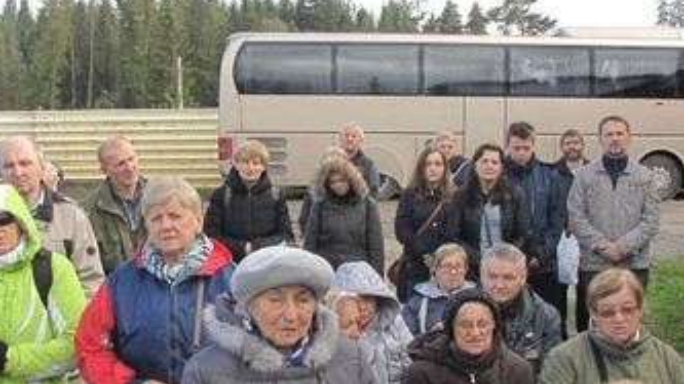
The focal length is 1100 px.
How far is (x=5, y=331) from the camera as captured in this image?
4.04m

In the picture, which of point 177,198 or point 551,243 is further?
point 551,243

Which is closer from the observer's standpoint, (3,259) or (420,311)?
(3,259)

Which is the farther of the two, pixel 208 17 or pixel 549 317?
pixel 208 17

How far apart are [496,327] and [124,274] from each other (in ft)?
4.69

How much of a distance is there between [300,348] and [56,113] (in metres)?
23.6

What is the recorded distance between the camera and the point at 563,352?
4335mm

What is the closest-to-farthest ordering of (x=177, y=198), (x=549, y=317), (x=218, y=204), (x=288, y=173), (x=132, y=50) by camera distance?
1. (x=177, y=198)
2. (x=549, y=317)
3. (x=218, y=204)
4. (x=288, y=173)
5. (x=132, y=50)

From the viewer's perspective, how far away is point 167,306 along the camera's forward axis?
3.76m

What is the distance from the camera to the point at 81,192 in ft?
69.7

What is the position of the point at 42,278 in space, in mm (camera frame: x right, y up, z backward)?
(-1125, -323, -4110)

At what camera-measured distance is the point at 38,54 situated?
70.2 meters

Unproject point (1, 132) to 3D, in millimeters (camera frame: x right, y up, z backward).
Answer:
(-7737, 1352, -24890)

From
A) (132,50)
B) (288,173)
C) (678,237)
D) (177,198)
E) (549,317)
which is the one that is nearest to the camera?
(177,198)

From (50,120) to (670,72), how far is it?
13700 mm

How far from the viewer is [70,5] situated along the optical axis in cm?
7601

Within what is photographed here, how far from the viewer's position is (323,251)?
23.3ft

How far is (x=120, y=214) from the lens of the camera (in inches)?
235

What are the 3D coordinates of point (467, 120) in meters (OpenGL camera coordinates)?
(2.37, 1.36, -21.05)

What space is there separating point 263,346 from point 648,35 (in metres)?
19.4

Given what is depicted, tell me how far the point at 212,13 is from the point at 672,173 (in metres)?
50.2

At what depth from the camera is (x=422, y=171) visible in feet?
24.1

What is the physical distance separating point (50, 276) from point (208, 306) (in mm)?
850
